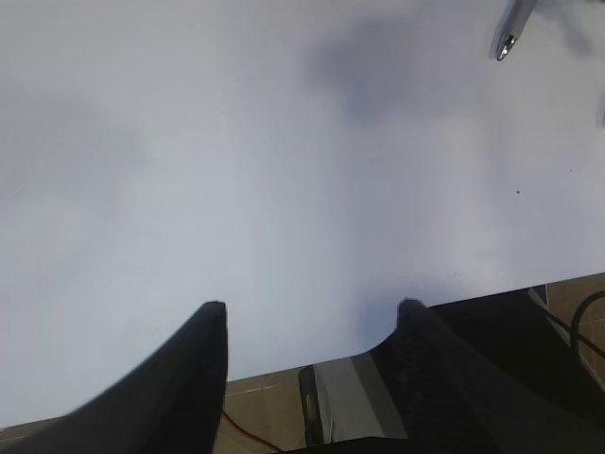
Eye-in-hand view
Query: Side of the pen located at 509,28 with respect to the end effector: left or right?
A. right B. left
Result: A
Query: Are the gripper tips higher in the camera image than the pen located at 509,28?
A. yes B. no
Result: B
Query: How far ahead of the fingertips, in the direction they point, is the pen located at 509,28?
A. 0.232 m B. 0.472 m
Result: A
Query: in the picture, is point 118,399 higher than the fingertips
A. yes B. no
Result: B
